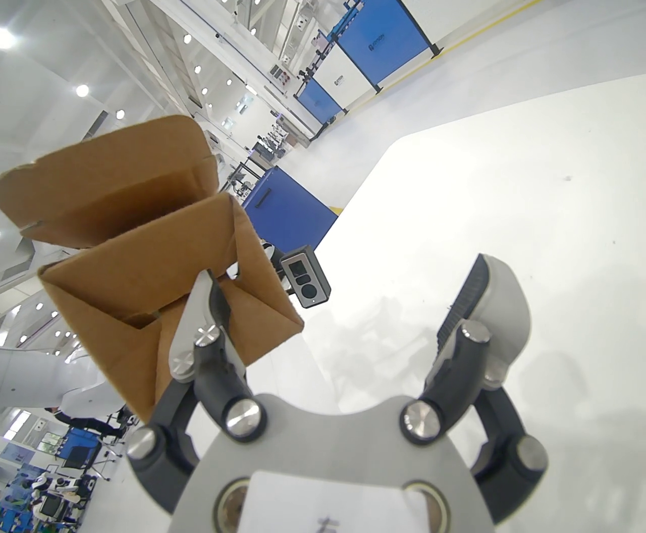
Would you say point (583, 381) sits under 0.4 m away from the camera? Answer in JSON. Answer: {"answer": true}
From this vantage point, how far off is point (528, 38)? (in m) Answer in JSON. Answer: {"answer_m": 1.74}
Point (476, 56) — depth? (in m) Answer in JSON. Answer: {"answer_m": 2.24}
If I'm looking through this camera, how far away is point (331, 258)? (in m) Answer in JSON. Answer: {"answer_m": 0.61}
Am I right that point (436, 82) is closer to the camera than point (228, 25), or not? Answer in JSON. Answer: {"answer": true}
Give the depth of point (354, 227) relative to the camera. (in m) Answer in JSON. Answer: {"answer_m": 0.61}
